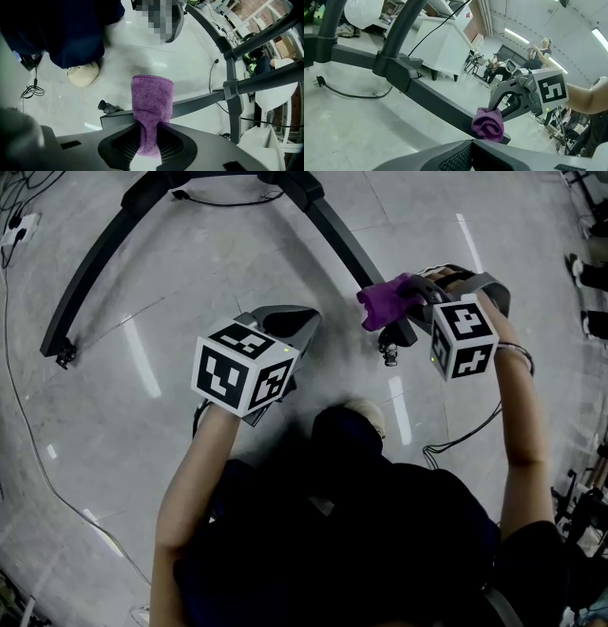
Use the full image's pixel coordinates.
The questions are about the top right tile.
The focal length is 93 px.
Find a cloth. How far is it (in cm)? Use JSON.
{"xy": [489, 125], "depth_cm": 19.8}
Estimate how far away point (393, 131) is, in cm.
18.3
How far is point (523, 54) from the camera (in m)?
4.663
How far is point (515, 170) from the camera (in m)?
0.046
